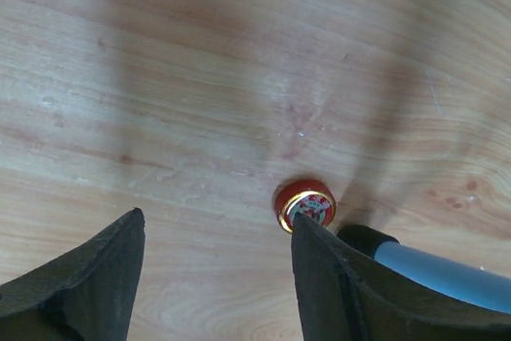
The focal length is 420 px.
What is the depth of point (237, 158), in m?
0.168
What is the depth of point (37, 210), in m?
0.172
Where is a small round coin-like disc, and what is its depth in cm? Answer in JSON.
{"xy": [303, 197], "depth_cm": 17.3}
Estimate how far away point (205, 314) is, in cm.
21.4
